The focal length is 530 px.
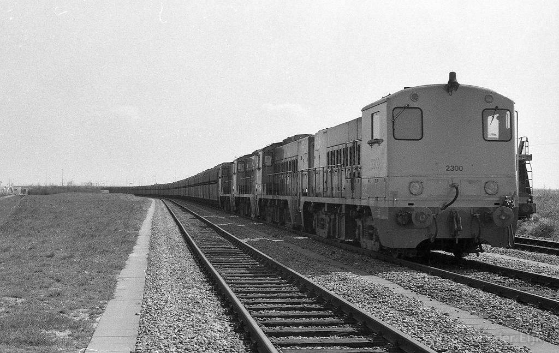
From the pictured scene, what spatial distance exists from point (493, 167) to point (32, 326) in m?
9.11

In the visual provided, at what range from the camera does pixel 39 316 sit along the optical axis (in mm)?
6398

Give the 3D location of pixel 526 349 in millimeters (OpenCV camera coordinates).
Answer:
(2495, 1748, 5324)

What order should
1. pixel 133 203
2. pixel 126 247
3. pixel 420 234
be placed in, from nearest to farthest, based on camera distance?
pixel 420 234 → pixel 126 247 → pixel 133 203

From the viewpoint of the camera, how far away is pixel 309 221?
59.8 feet

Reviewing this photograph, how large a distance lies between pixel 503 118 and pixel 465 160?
1.33 m

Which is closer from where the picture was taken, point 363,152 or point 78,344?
point 78,344

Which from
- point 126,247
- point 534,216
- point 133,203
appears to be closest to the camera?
point 126,247

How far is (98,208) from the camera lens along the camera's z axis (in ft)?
126

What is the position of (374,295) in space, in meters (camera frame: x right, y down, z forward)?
(1.44, 1.80, 7.96)

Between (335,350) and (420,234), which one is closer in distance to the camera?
(335,350)

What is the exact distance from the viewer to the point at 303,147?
19.5 metres

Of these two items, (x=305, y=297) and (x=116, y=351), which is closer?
(x=116, y=351)

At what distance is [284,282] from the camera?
9016 millimetres

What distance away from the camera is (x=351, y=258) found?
12.3 meters

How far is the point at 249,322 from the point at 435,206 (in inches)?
237

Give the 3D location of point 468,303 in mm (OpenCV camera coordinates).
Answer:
(2666, 1790, 7453)

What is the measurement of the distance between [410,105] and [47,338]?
8205 millimetres

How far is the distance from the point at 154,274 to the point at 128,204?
36126 mm

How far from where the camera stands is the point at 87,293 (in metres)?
8.09

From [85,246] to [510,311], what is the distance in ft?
36.5

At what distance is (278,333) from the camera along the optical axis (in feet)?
19.0

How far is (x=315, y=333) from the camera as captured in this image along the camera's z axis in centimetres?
579
